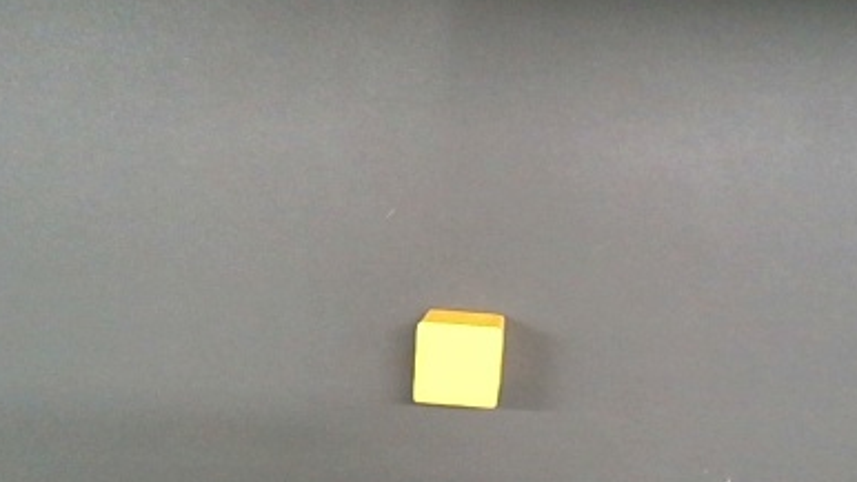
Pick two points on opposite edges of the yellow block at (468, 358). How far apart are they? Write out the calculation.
True span ≈ 5.1 cm
Edge pixels: (416, 355), (501, 361)
Span in pixels = √((501 − 416)² + (361 − 355)²) = 85 px
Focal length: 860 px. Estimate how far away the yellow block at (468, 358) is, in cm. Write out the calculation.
Distance from the camera = focal length × true span ÷ span in pixels = 860 × 5.1 ÷ 85 = 51.6 cm
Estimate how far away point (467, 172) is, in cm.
55.4
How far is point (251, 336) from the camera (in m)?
0.568
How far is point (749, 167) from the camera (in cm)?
55.3
